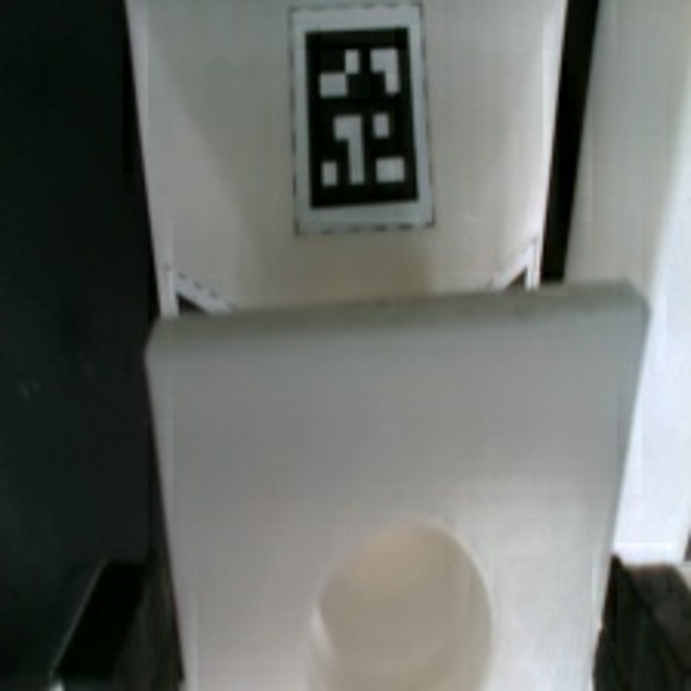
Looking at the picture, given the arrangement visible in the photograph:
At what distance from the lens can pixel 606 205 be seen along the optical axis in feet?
0.343

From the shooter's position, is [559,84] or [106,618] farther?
[559,84]

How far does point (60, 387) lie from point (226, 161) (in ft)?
0.217

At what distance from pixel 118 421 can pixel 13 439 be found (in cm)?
2.5

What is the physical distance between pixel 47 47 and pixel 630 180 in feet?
0.389

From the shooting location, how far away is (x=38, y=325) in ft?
0.376

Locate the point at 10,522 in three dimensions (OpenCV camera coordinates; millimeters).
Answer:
(-88, 27, 127)

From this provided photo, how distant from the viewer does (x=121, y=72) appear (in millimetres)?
103

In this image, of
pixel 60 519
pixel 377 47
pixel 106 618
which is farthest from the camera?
pixel 60 519

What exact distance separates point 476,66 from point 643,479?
6.1cm

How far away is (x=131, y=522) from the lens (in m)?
0.130

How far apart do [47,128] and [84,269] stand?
1.9 cm

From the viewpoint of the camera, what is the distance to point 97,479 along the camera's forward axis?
0.126 m

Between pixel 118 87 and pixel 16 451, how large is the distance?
0.197 ft

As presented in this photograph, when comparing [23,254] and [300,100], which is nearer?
[300,100]

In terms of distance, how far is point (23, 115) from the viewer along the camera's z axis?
10.3 centimetres

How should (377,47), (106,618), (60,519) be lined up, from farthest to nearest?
1. (60,519)
2. (377,47)
3. (106,618)

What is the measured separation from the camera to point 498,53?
0.098m

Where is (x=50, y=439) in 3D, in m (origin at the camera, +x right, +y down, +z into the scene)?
(-0.075, 0.014, 0.122)

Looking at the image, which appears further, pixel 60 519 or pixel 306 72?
pixel 60 519

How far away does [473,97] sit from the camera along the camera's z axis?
0.306 ft

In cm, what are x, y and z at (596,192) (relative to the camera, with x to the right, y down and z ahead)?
(5.4, -1.8, 10.7)

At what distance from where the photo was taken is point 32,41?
0.327ft
